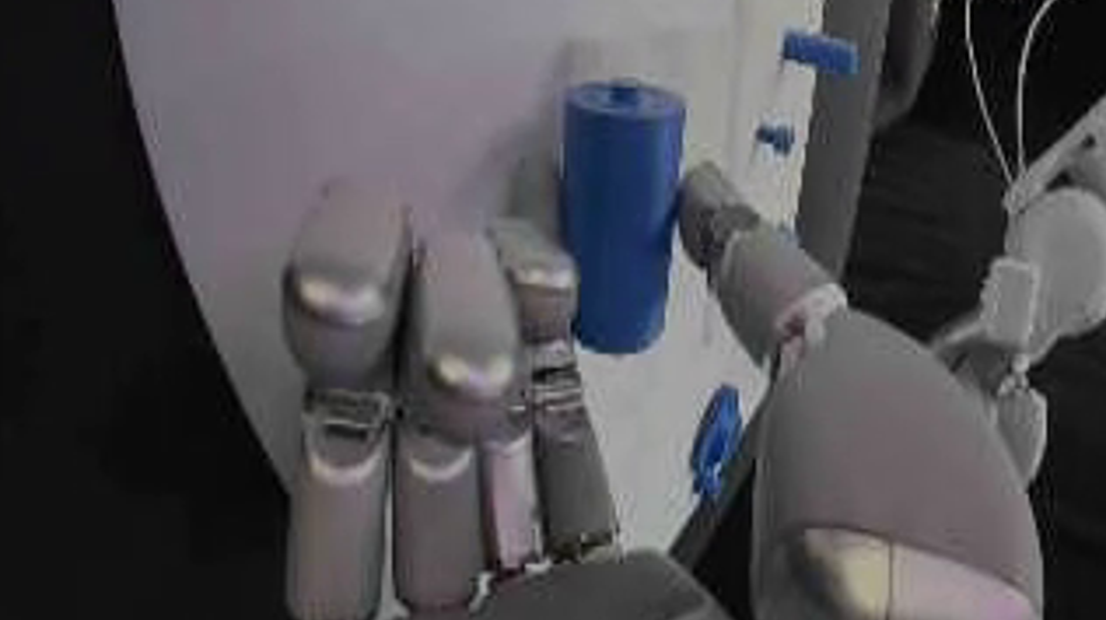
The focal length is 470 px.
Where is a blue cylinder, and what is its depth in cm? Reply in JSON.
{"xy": [621, 141], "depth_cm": 12.6}
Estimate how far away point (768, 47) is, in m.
0.240
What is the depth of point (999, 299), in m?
0.262
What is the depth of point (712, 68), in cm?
20.0
